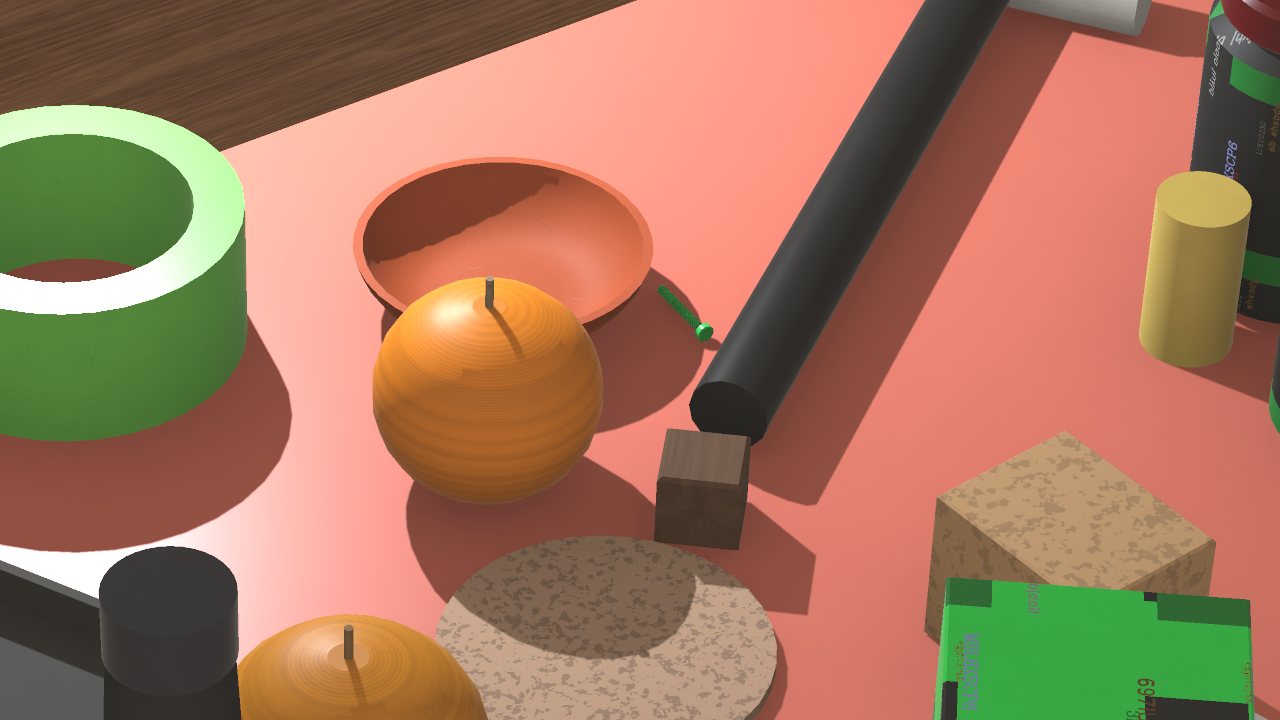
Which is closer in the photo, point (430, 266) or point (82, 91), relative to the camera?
point (430, 266)

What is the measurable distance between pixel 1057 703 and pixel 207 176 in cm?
48.6

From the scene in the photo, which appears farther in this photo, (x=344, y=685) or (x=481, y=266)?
(x=481, y=266)

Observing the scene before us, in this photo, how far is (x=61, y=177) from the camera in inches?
59.23

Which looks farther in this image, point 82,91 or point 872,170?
point 82,91

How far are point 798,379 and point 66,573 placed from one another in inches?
9.34

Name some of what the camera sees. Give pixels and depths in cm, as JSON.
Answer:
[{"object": "bolt", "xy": [700, 328], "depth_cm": 149.9}, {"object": "cylinder", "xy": [1194, 268], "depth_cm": 147.7}]

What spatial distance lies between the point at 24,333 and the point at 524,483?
0.508ft

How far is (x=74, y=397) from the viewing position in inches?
56.81

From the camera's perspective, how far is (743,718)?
1360mm

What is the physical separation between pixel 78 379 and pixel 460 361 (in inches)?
4.82

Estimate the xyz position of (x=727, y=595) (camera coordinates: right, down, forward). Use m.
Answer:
(0.025, 0.068, 1.402)

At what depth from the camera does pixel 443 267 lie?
1.52 metres

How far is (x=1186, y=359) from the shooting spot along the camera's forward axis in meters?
1.50

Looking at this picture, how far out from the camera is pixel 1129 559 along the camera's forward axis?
4.418 feet

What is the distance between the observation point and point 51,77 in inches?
119.51

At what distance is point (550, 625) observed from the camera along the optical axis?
1389mm

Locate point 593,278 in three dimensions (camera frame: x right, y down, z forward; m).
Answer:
(-0.015, -0.025, 1.517)
